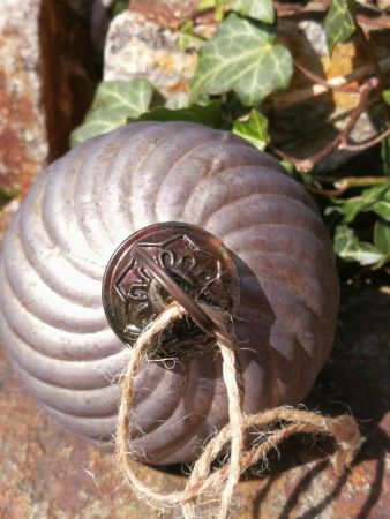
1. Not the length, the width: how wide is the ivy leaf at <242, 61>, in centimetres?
It's about 3.5 centimetres across.
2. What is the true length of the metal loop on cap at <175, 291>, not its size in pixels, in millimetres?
I'd say 30 millimetres.
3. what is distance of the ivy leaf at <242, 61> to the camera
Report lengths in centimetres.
It's roughly 33.4 centimetres from the lens.
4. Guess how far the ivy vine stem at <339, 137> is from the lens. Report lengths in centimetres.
That's 33.9 centimetres.
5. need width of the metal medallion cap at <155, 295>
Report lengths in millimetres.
I'd say 37 millimetres.
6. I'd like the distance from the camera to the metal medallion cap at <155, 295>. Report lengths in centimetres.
Its depth is about 23.6 centimetres.
